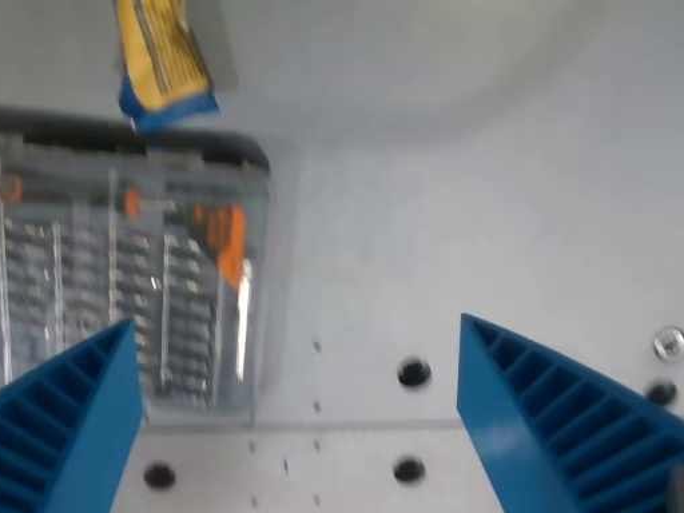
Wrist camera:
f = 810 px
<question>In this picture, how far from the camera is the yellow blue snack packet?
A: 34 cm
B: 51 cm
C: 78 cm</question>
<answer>A</answer>
